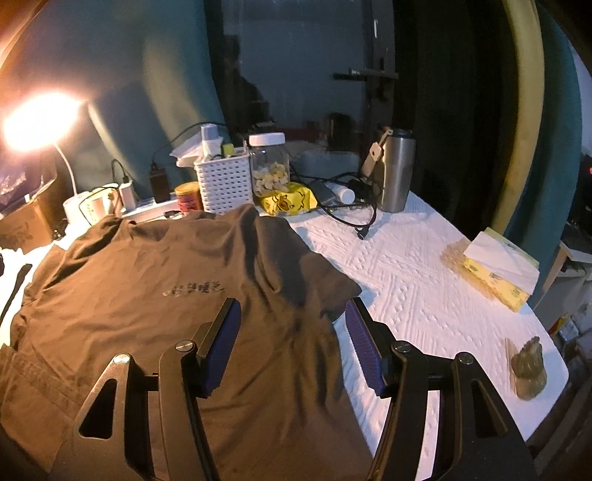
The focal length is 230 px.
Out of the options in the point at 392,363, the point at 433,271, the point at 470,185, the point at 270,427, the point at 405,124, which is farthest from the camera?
the point at 470,185

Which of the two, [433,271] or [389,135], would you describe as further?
[389,135]

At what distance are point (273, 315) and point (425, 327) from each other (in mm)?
167

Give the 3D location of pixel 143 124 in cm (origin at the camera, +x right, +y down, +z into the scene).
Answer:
(-30.9, -24.4, 35.2)

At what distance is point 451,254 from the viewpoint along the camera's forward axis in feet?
0.997

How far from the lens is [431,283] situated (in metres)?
0.259

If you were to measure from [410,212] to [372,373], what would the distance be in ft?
1.385

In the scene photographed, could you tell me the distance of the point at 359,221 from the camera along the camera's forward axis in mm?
393

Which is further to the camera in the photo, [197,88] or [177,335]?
[197,88]

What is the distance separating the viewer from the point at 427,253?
12.23 inches

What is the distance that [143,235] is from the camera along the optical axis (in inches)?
13.97

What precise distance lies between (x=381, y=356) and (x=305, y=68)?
0.572 m

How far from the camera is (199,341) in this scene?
7.8cm

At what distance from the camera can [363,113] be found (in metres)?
0.502

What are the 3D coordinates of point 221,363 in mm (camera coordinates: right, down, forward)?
(-29, 48, 78)

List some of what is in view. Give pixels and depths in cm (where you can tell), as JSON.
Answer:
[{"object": "shirt", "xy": [148, 296], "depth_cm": 24.8}, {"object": "white basket", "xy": [222, 181], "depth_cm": 38.2}, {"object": "small figurine", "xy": [527, 370]}, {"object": "steel tumbler", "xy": [396, 170], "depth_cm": 37.0}, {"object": "tissue pack", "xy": [496, 270]}, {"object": "jar", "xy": [268, 167], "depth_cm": 39.1}]

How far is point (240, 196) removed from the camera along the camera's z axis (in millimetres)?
406

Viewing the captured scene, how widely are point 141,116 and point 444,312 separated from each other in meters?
0.610
